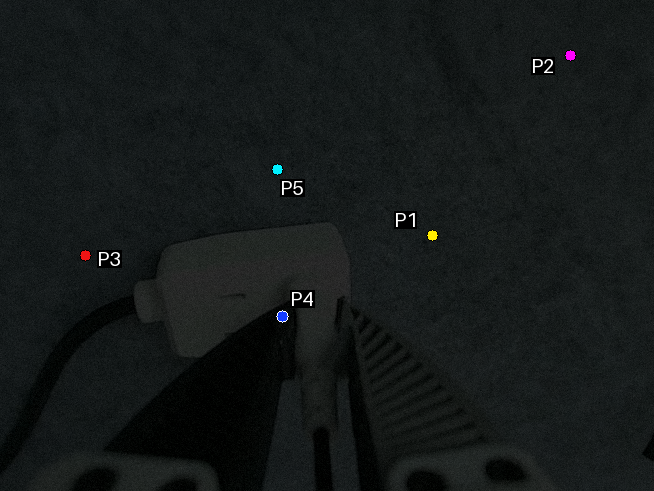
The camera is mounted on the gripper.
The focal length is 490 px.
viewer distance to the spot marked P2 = 10.9 centimetres
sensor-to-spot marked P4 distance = 11.7 centimetres
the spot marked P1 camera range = 12.5 centimetres
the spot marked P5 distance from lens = 11.7 centimetres
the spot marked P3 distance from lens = 12.5 centimetres
